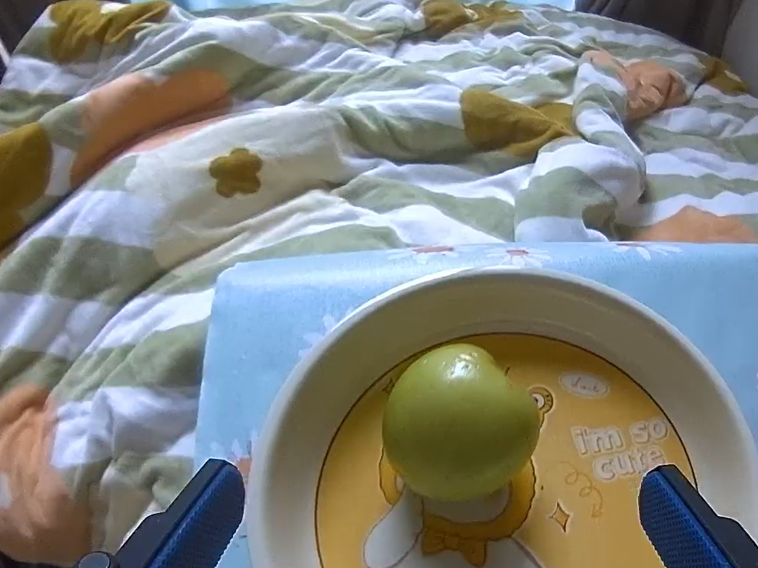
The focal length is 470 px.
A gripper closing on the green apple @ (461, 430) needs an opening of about 2.0 in.
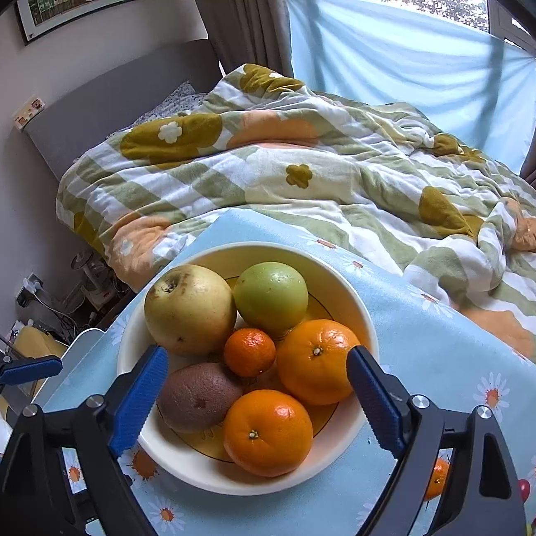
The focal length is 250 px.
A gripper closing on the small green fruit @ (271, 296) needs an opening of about 2.1 in.
